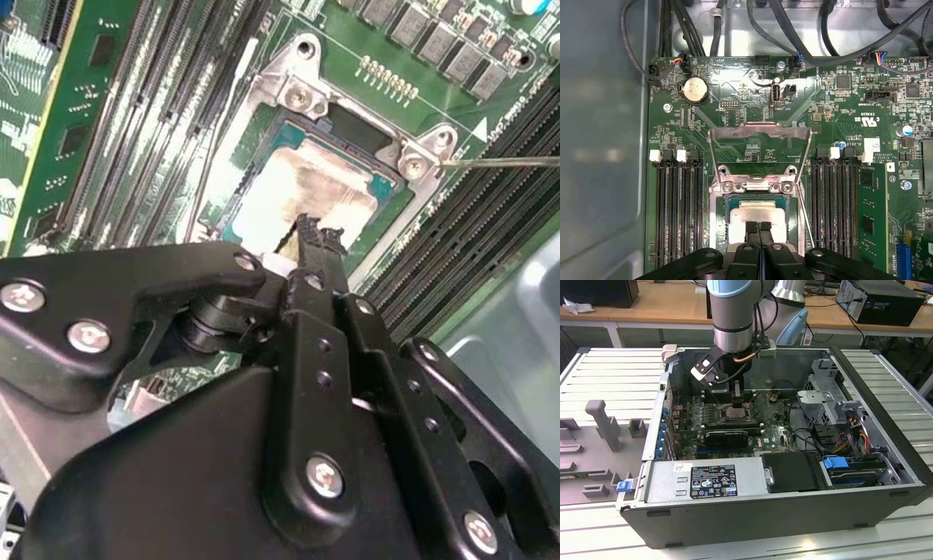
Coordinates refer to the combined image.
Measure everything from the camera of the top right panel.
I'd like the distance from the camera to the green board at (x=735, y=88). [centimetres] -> From the viewpoint of this photo, the green board at (x=735, y=88) is 19.3 cm away.
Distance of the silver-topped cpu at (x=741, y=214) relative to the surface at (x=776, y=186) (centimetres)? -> As the crow flies, the surface at (x=776, y=186) to the silver-topped cpu at (x=741, y=214) is 3.5 cm.
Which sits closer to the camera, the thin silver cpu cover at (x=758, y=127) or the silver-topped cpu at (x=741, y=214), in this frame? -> In this photo, of the thin silver cpu cover at (x=758, y=127) and the silver-topped cpu at (x=741, y=214), the one closer to the camera is the thin silver cpu cover.
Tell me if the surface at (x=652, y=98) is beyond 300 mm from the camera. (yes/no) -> No.
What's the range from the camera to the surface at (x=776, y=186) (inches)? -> Relative to the camera, the surface at (x=776, y=186) sits at a depth of 7.2 in.
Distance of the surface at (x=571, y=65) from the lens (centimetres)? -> From the lens, the surface at (x=571, y=65) is about 10.7 cm away.
